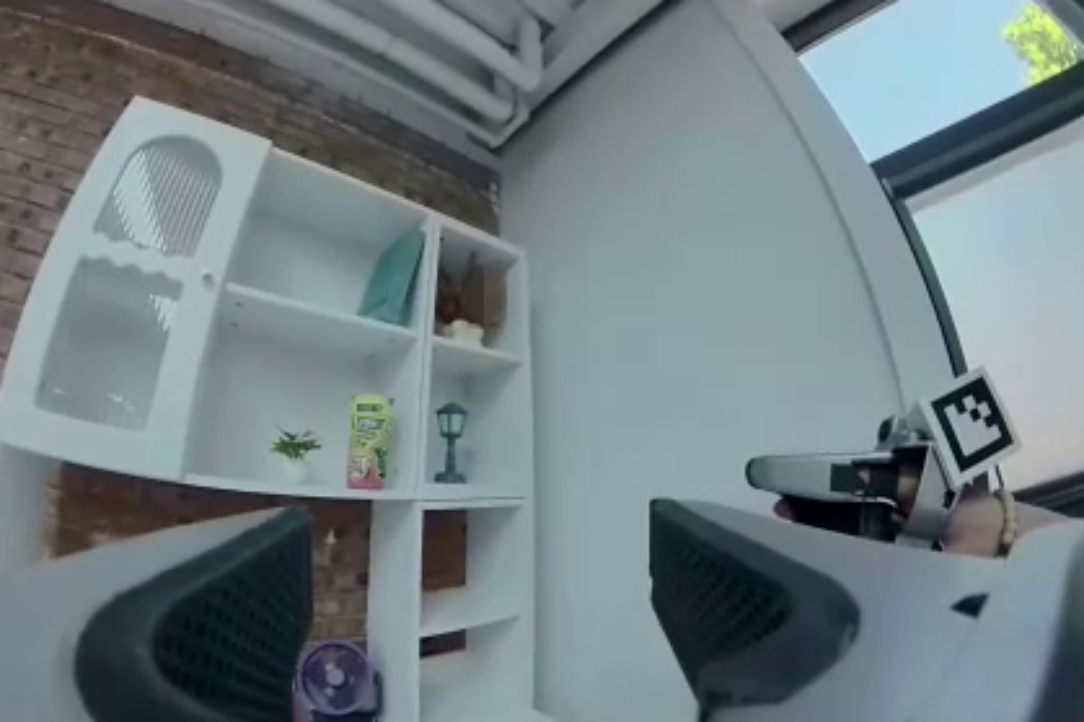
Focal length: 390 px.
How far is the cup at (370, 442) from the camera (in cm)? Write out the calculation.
True size ≈ 17.7 cm
Edges: (368, 490), (374, 395)
Size in pixels = √((374 − 368)² + (490 − 395)²) = 95 px
Distance = focal length × true size / size in pixels = 390 × 17.7 / 95 = 72.7 cm
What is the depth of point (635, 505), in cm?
83.5
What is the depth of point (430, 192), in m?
1.406
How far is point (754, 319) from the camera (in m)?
0.735
